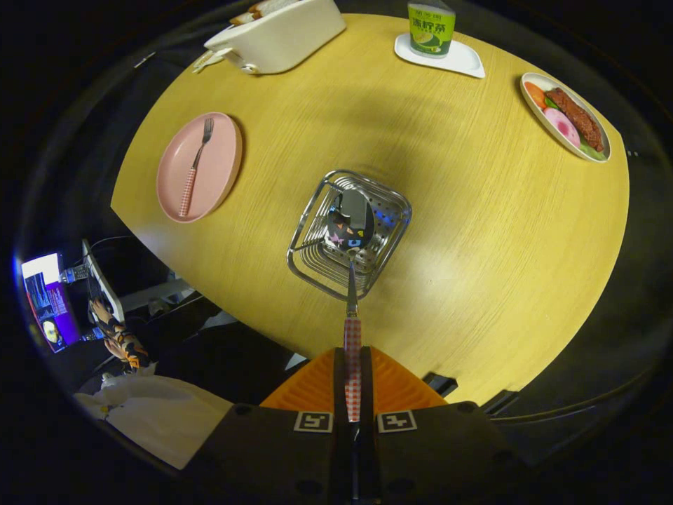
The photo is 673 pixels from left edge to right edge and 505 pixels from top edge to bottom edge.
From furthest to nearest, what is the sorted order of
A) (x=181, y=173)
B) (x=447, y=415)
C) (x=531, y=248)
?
(x=181, y=173)
(x=531, y=248)
(x=447, y=415)

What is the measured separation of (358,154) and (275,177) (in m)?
0.115

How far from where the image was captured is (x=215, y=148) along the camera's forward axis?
29.9 cm

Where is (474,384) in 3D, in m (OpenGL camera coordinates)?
(0.216, -0.240, -0.258)

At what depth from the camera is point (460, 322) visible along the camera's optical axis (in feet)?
0.837

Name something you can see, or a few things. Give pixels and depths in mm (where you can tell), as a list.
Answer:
- pink plate (216, 161): 302 mm
- spoon (350, 224)
- round wooden table (476, 210): 233 mm
- white coaster (465, 62)
- wire cutlery holder (308, 252)
- lit screen (45, 298)

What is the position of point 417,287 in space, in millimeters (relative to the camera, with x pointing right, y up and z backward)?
(98, -49, -264)

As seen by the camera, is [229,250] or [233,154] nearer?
[233,154]

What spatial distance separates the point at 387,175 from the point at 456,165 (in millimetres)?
87

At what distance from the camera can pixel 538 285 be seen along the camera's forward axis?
220mm

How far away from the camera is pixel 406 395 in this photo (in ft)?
0.254

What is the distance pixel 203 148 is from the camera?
304 millimetres

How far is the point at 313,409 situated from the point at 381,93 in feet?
1.193

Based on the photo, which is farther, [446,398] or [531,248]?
[446,398]

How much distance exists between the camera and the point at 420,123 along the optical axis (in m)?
0.231

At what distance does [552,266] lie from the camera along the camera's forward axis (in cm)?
21.0

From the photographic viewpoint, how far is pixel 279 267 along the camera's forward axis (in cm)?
30.6

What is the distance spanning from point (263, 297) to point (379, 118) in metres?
0.323
